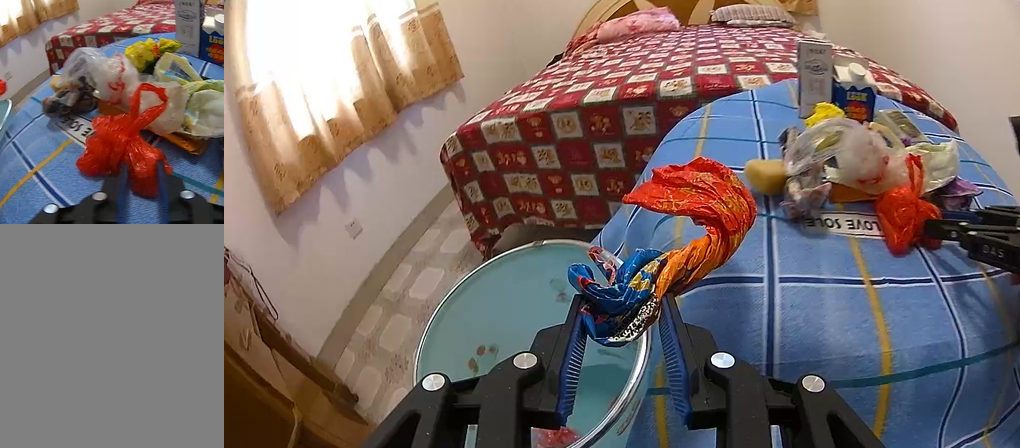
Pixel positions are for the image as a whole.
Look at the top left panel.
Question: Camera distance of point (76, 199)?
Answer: 4.8 inches

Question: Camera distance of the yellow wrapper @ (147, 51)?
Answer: 8.2 inches

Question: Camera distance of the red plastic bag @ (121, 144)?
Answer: 4.8 inches

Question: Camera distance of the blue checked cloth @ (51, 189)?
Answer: 5.2 inches

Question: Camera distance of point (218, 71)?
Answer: 9.0 inches

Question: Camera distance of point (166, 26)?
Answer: 21.7 inches

